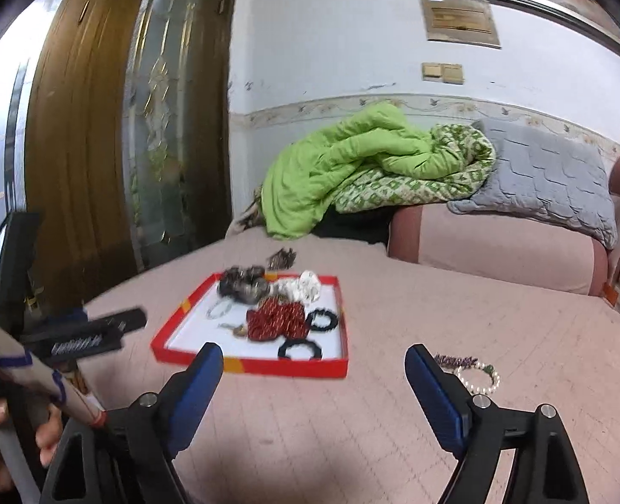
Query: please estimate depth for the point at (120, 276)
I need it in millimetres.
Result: It's roughly 827 millimetres from the lens.
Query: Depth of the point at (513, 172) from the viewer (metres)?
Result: About 0.585 metres from the camera.
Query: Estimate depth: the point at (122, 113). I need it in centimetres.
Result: Roughly 70.4 centimetres from the viewpoint.
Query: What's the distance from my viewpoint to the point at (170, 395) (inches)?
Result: 2.7 inches, roughly.
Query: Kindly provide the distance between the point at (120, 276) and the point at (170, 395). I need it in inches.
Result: It comes to 40.4 inches.
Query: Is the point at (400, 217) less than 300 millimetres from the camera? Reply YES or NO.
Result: NO
